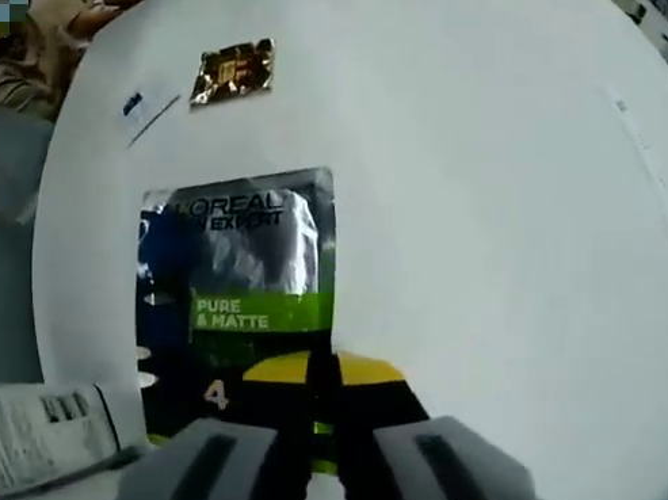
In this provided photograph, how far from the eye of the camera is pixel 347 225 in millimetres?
136

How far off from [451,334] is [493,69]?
18.2 cm

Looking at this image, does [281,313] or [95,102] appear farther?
[95,102]

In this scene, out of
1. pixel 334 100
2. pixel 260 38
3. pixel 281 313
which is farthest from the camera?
pixel 260 38

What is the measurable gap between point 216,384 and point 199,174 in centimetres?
11.7

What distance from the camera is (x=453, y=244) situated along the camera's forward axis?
13.0 cm

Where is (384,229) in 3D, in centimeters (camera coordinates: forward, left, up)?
(13.5, -2.4, 1.0)

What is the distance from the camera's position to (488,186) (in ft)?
0.442

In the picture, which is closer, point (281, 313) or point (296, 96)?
point (281, 313)

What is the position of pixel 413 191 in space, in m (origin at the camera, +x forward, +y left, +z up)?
(0.138, -0.040, 0.029)

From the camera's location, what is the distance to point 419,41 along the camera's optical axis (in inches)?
6.39

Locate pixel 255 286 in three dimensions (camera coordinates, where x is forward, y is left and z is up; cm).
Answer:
(13.0, 3.7, -1.8)

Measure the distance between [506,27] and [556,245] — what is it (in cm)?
20.5

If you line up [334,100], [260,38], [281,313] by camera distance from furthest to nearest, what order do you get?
[260,38] → [334,100] → [281,313]

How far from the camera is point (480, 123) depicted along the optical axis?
0.469 ft

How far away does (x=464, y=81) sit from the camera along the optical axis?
0.495 ft

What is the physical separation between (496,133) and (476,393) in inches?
5.70

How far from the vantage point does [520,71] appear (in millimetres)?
151

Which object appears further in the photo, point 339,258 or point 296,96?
point 296,96

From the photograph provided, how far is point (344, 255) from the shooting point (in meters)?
0.133

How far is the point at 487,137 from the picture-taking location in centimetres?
14.1

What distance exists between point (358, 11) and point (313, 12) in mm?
38

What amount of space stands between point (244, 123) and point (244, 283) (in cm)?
9.7
